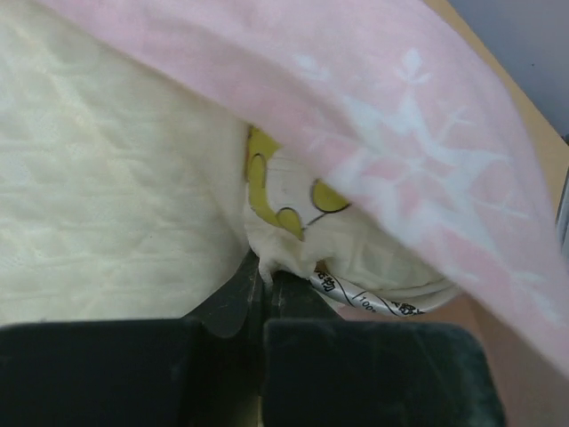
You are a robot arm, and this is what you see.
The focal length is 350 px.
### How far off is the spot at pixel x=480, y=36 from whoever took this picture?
39.3 cm

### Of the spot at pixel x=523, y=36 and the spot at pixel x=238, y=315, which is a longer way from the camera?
The spot at pixel x=523, y=36

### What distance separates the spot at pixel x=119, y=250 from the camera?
14.7 cm

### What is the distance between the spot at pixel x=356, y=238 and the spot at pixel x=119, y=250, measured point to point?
10.1 cm

